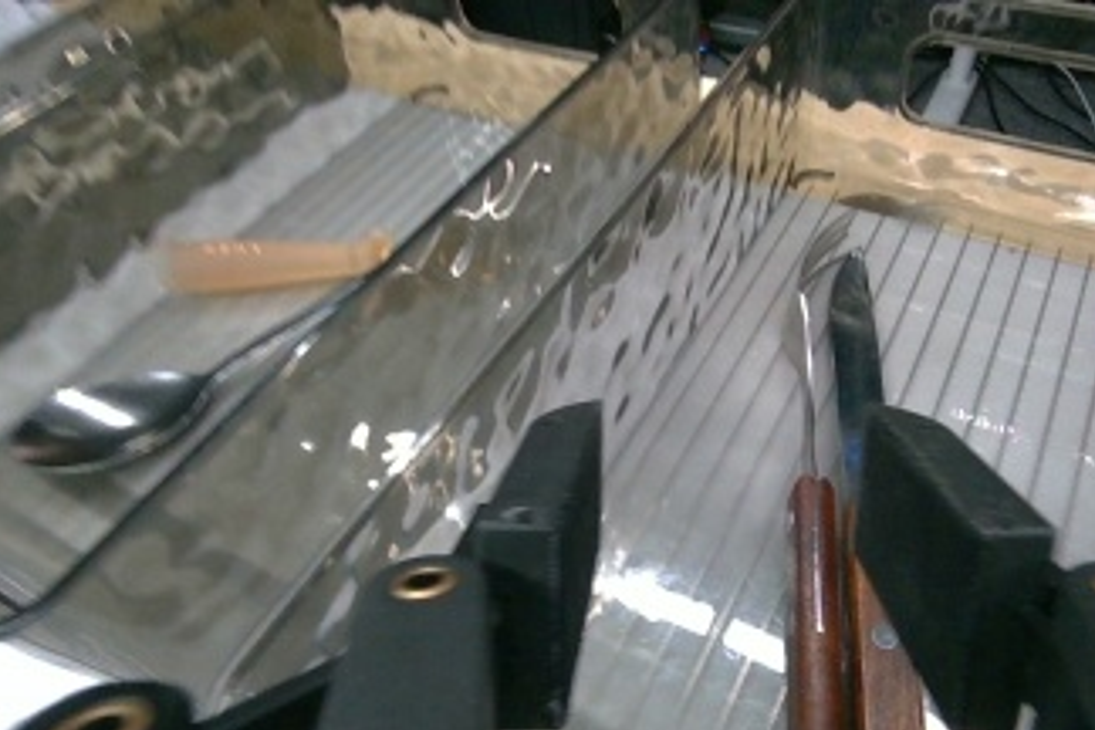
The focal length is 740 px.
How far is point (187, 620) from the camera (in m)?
0.145
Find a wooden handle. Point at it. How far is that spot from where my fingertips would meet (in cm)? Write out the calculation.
Where the fingertips would meet: at (716, 448), depth ≈ 11.2 cm
Wooden handle: at (819, 708), depth ≈ 15.9 cm
Ahead = object depth - fingertip depth = 15.9 - 11.2 = 4.7 cm
Right of the fingertips ≈ 2.6 cm
Down from the fingertips ≈ 5.9 cm
Distance = √(ahead² + right² + down²) = √(4.7² + 2.6² + 5.9²) = 8.0 cm
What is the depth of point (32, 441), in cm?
21.3
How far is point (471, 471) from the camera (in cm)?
14.9
